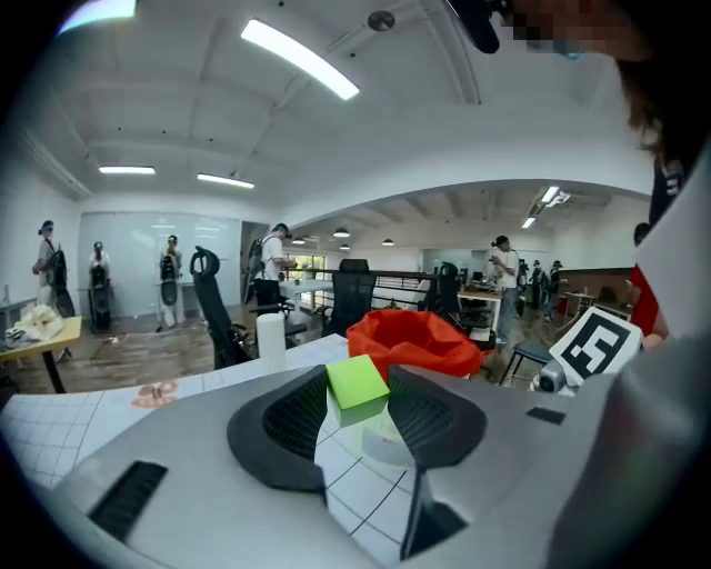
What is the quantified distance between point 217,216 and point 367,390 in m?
5.225

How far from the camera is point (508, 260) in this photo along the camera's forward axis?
2170 millimetres

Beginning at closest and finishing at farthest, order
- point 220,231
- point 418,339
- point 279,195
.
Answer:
point 418,339 → point 220,231 → point 279,195

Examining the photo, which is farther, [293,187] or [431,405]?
[293,187]

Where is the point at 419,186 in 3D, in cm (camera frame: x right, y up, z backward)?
(86.5, 134.2, -204.8)

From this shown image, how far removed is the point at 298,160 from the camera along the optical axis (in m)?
3.530

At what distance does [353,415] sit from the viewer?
97mm

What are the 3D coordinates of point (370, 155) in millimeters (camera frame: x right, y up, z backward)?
(239, 2203, -2464)

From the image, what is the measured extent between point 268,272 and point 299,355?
1.892m

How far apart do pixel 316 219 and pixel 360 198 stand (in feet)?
4.405

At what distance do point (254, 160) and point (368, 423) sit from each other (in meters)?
5.167

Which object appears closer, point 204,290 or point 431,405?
point 431,405

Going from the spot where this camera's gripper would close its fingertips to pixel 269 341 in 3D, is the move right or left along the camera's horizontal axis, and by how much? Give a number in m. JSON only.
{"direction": "left", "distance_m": 0.209}

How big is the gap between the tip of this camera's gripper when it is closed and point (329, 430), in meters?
0.263

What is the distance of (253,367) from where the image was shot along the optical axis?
42.0cm

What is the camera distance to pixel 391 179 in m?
2.300

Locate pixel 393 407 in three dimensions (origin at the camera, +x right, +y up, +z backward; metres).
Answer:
(0.025, -0.082, -0.095)

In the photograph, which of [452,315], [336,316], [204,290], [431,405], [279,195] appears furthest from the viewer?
[279,195]

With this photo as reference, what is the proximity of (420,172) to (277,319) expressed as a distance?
8.340ft

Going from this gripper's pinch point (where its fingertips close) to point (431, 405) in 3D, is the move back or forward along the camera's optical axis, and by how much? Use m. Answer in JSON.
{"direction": "back", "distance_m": 0.048}

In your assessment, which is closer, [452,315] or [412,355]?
[412,355]

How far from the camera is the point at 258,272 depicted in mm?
2073

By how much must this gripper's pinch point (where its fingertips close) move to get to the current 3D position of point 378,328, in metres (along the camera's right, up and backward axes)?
(0.031, -0.028, -0.185)

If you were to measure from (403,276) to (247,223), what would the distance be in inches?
178.85

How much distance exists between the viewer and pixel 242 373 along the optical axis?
380 millimetres

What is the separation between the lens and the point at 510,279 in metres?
2.060

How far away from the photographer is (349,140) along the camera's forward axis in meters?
2.691
